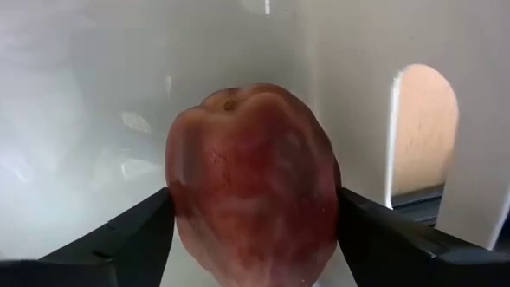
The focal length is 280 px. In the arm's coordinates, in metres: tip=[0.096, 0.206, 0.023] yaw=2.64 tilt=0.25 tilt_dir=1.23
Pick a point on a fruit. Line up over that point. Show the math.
Fruit: at (253, 195)
Spot straight below the gripper: (261, 204)
Gap right in the picture ~ -0.006 m
Gap up in the picture ~ 0.023 m
Picture right, in the arm's axes = (cos(yaw), sin(yaw)) = (cos(2.64), sin(2.64)) = (-0.877, 0.481)
Picture up, in the arm's axes = (-sin(yaw), cos(yaw)) = (-0.481, -0.877)
Move = gap right * picture right + gap up * picture up = -0.006 * (-0.877, 0.481) + 0.023 * (-0.481, -0.877) = (-0.006, -0.023) m
Goal = tip + move = (0.096, 0.206) + (-0.006, -0.023) = (0.090, 0.183) m
Distance to move = sqrt((-0.006)**2 + (-0.023)**2) = 0.024 m
Already lined up (within 0.02 m)? 0.024 >= 0.02, so no
